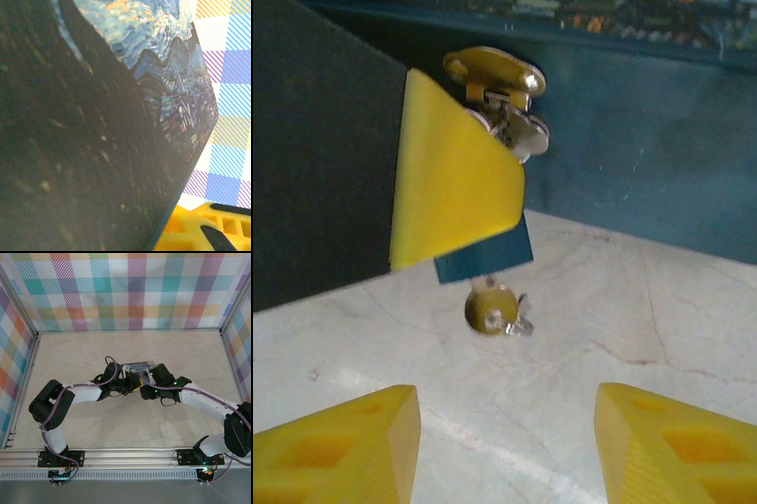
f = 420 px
Operator: Which way and how far, horizontally and vertically, to line the fingers up with the dark blue swirl-printed tin at pixel (676, 148)?
Robot: 4 cm to the right; 5 cm up.
Operator: how far till the fingertips are even with the dark blue swirl-printed tin at pixel (676, 148)
Robot: 3 cm.
